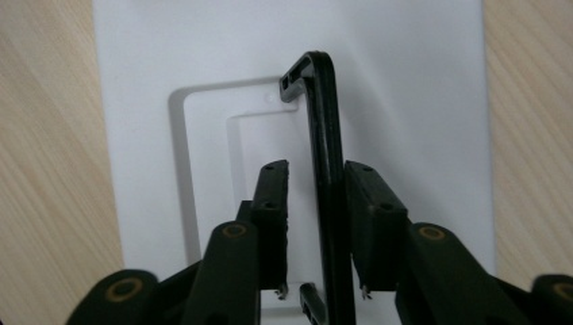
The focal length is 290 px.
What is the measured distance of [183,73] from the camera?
15.9 cm

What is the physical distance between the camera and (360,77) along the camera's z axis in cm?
15.5

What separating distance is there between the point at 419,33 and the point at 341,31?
40mm

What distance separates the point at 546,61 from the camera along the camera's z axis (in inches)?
5.89

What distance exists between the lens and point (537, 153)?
0.154 metres

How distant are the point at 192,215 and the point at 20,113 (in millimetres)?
114

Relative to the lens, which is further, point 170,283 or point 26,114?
point 26,114

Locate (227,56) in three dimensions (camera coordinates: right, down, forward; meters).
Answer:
(-0.031, -0.057, 0.157)

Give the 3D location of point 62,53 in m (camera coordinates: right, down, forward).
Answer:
(-0.124, -0.060, 0.162)

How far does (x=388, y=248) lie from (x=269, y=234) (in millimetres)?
30

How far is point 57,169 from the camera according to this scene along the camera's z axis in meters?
0.167

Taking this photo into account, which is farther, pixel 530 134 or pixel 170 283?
pixel 530 134

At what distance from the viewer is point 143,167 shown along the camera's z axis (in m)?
0.165

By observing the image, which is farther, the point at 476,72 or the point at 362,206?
the point at 476,72

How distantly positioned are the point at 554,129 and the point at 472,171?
47 millimetres

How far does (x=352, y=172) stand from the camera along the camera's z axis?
8.9cm

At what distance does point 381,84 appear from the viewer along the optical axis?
15.4cm
